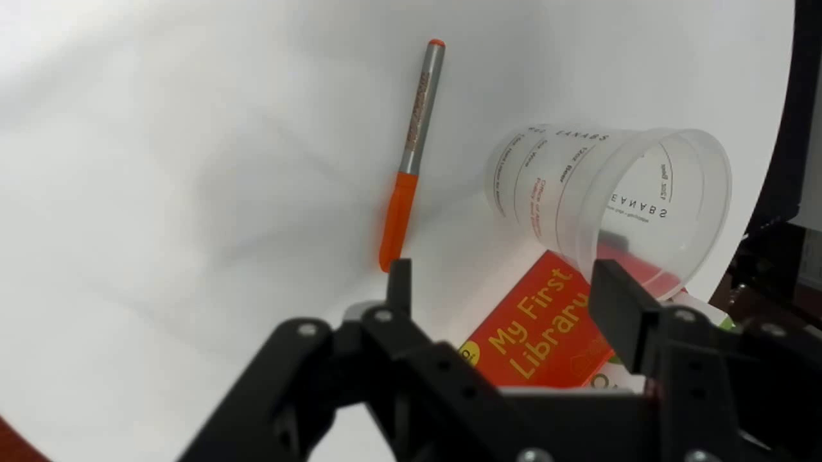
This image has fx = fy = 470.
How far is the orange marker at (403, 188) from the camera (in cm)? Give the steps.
Actual size: about 14.1 cm
Opposite edges: (385, 271), (438, 40)
Apparent size = sqrt((438 - 385)^2 + (271 - 40)^2) = 237 px
Distance = focal length * actual size / apparent size = 470 * 14.1 / 237 = 28.0 cm
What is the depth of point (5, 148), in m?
0.204
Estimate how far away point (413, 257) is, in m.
0.309
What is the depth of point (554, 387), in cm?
28.3
